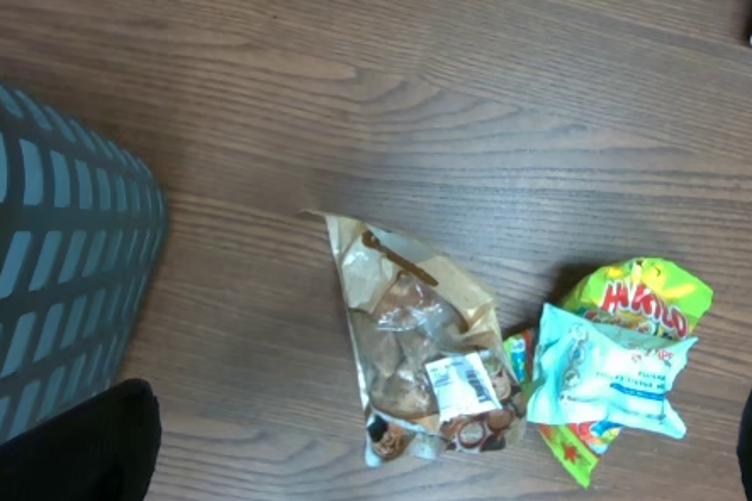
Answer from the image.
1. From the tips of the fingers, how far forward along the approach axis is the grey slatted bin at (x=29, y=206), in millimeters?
~118mm.
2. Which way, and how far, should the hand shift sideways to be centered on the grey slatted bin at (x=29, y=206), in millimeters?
158mm left.
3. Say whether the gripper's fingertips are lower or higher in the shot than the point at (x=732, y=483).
Higher.
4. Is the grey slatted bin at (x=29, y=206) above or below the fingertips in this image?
Above.
